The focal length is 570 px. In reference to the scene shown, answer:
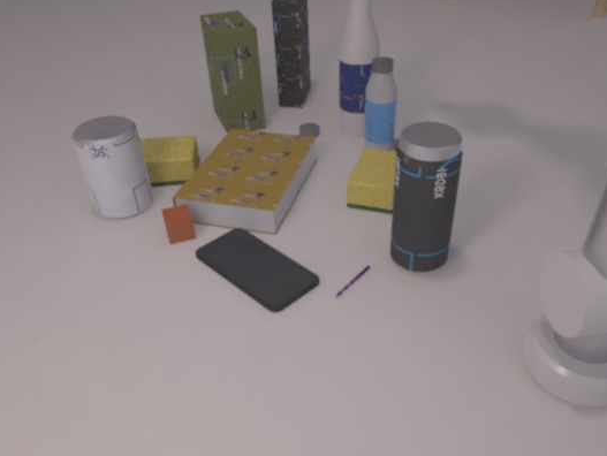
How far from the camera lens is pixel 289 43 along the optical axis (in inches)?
36.23

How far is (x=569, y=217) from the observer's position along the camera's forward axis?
2.265ft

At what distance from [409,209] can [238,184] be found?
0.24 m

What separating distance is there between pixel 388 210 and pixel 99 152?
351 millimetres

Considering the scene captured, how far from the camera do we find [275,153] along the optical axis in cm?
77.8

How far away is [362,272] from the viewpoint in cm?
61.6

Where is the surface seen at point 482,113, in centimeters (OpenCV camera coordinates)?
(29.8, -19.1, 93.9)

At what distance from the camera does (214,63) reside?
2.850 feet

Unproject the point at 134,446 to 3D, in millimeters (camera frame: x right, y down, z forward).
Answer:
(-138, 178, 460)

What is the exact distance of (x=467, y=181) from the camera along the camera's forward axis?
0.77m

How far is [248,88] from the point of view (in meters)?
0.88

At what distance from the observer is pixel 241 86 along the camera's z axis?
2.856 ft

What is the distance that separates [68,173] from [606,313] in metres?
0.72

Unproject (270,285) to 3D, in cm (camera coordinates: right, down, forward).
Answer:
(-3.5, 6.1, 60.0)

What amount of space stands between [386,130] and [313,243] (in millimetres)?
245

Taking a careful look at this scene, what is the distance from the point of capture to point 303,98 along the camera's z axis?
3.221ft
